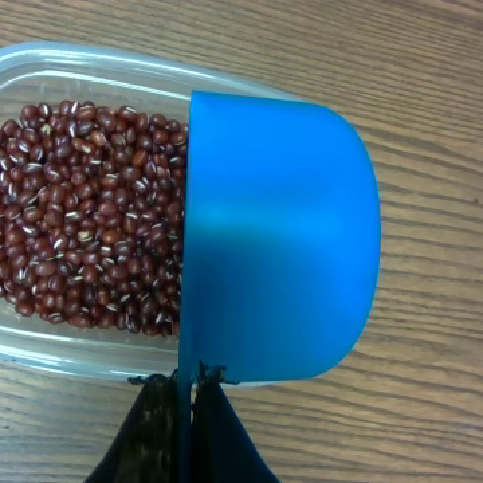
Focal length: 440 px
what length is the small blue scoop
around 6.7 centimetres
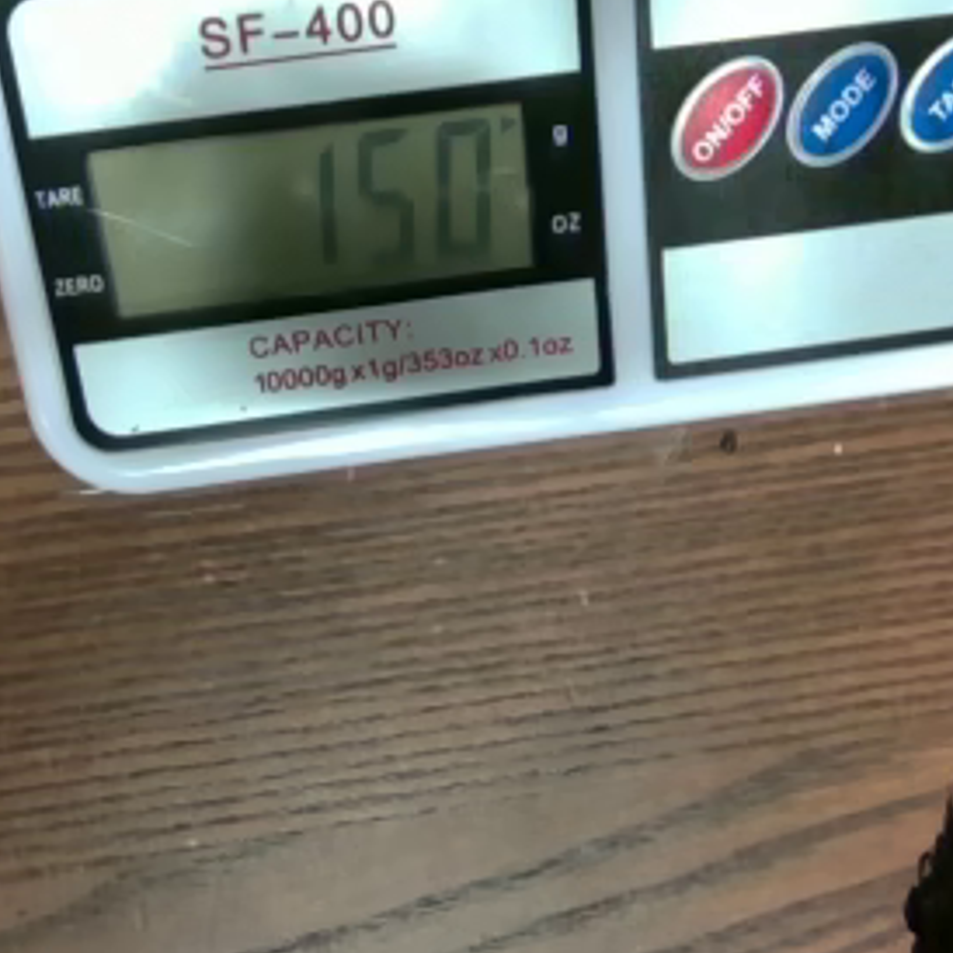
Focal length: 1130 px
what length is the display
around 5.1 centimetres
